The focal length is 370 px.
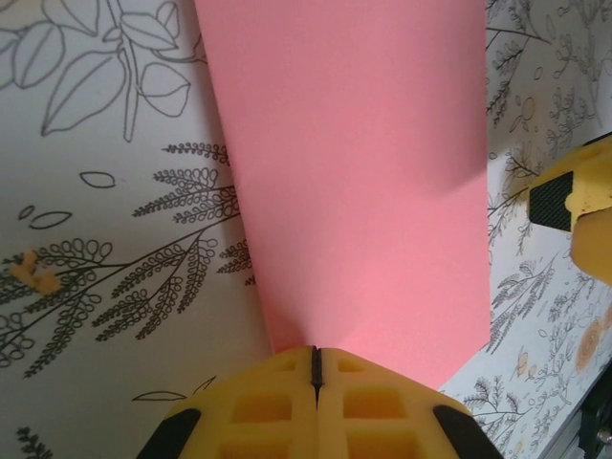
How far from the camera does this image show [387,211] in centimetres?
11.1

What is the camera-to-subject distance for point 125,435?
0.262 ft

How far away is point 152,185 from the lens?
0.072 metres

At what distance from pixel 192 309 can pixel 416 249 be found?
0.075 meters

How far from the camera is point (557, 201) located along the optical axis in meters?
0.139

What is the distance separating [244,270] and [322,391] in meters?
0.033

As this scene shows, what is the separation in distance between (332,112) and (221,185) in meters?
0.033

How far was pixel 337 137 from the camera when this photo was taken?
94 mm

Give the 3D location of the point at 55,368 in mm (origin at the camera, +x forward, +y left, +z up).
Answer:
(69, 48, -26)

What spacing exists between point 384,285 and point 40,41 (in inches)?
3.95

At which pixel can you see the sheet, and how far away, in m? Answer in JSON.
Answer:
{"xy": [354, 172], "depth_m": 0.100}

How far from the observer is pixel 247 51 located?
0.076 meters

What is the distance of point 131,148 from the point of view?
2.69 inches

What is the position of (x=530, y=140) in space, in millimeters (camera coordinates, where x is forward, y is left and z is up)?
(152, -91, 37)

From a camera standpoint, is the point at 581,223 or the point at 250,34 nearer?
the point at 250,34

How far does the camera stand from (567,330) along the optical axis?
232 mm

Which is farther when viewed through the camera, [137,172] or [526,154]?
[526,154]

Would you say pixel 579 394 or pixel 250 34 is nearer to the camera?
pixel 250 34
